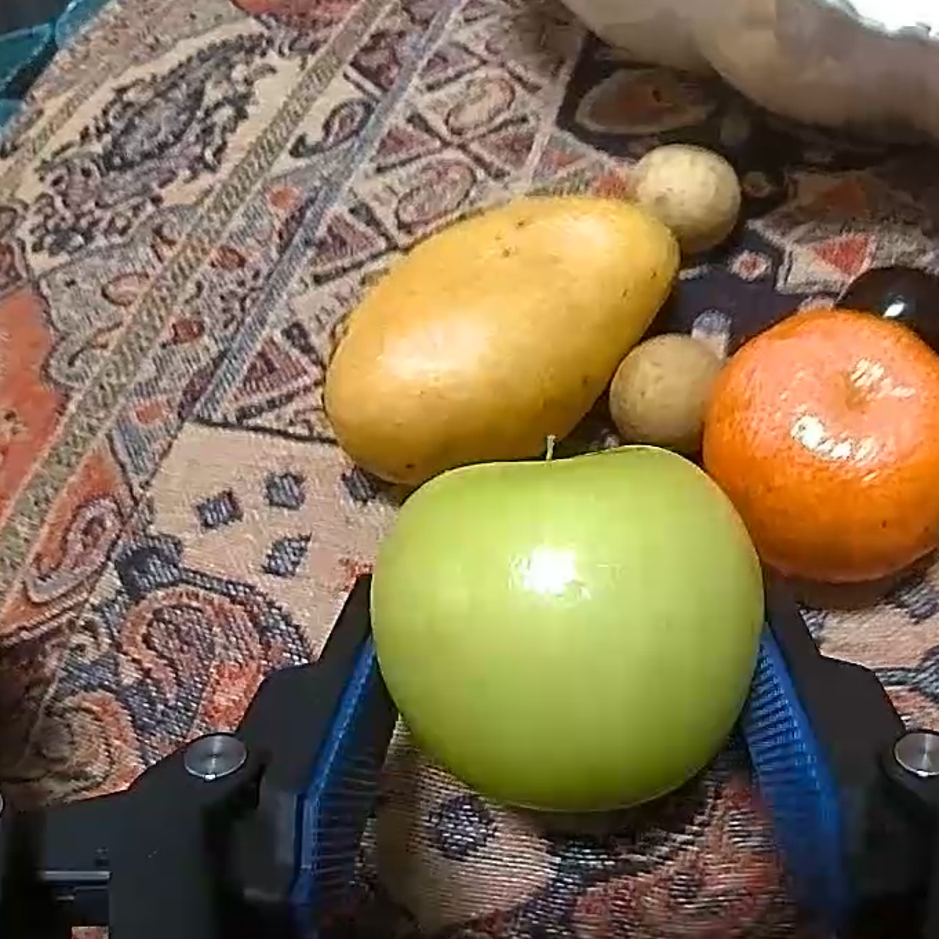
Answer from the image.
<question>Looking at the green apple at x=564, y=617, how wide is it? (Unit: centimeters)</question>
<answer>My estimate is 4.6 cm.</answer>
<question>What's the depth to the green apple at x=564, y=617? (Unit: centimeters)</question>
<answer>Around 8.8 cm.</answer>
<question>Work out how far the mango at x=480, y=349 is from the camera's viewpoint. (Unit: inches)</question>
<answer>About 5.6 in from the camera.</answer>
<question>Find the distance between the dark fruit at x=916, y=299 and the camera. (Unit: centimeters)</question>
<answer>Somewhere near 15.5 cm.</answer>
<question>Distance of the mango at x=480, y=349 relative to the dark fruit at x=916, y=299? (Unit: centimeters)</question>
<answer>approx 8.3 cm</answer>
